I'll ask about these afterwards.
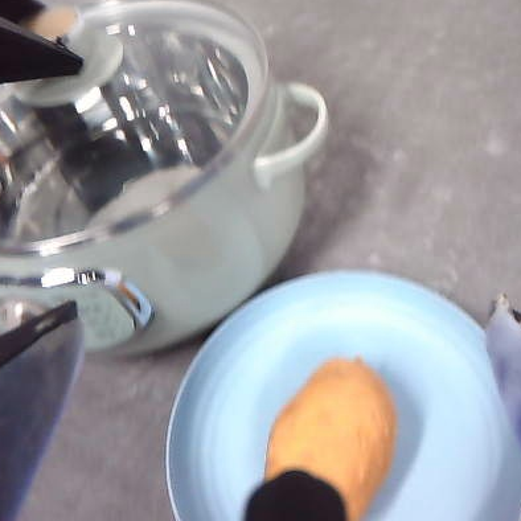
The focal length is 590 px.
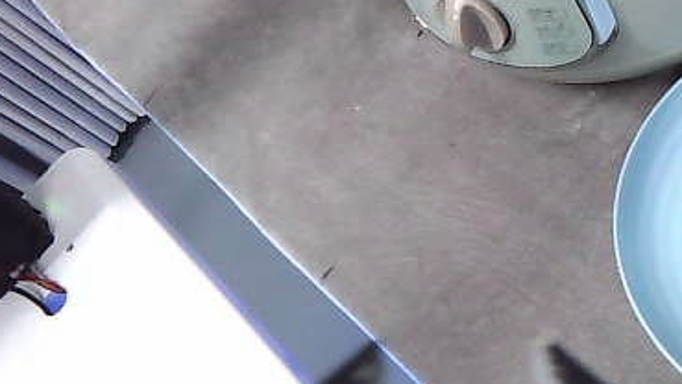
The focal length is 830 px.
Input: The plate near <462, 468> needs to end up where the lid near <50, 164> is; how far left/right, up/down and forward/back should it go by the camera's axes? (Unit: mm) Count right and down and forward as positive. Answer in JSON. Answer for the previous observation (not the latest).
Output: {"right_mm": -201, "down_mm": -54, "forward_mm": 416}
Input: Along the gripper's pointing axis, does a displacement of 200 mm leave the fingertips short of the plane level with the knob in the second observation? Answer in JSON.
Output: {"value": true}
